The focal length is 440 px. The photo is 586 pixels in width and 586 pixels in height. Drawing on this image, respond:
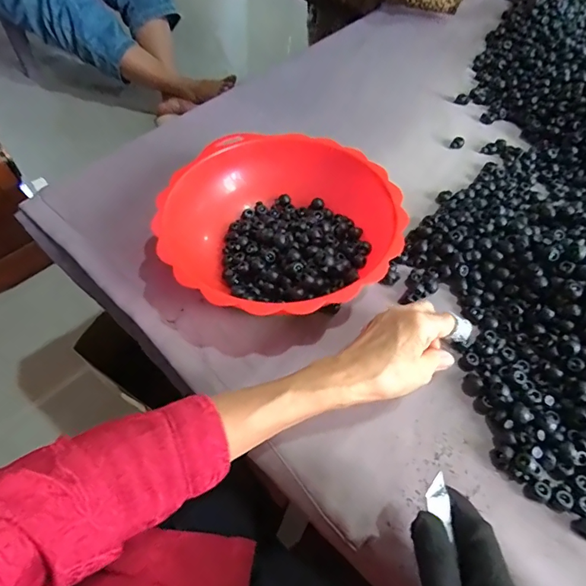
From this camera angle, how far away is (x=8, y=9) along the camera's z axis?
1.482 meters

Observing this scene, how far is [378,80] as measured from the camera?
73.0cm

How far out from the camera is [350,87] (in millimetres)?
724

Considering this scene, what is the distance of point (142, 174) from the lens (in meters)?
0.571

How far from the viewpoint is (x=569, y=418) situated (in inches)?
14.81

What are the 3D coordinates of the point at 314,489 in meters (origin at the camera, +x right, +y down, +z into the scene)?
(0.017, 0.158, 0.356)

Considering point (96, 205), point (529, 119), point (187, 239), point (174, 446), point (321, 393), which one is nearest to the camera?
point (174, 446)

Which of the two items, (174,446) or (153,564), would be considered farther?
(153,564)

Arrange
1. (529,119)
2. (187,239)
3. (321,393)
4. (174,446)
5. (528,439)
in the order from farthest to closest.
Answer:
1. (529,119)
2. (187,239)
3. (528,439)
4. (321,393)
5. (174,446)

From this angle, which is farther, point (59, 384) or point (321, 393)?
point (59, 384)

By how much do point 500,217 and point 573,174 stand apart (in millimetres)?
162

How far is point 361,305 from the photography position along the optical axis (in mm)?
459

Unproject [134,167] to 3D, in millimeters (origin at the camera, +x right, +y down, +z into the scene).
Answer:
(-206, -163, 574)

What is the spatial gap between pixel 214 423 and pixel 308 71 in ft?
2.147

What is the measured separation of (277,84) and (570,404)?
62.2 cm

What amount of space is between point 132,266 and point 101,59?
1.380 meters

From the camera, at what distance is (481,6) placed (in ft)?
2.874

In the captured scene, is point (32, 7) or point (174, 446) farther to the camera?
point (32, 7)

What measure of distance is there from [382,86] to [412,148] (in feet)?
0.542

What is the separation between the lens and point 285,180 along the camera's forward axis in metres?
0.523

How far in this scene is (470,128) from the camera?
0.644 meters

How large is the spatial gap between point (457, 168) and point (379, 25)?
0.424m

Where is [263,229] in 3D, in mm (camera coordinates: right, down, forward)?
(-33, -70, 490)
